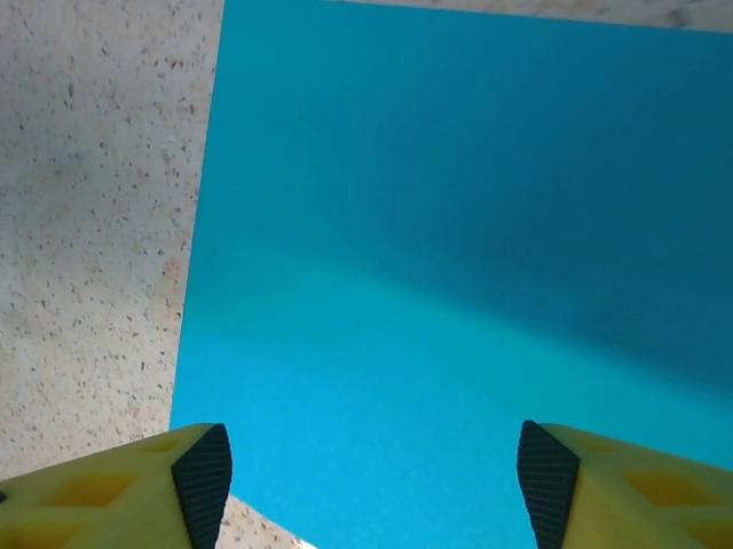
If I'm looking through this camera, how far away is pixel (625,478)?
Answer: 2.7 inches
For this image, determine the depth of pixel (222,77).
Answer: 6.3 inches
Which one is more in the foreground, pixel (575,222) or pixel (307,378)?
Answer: Pixel (575,222)
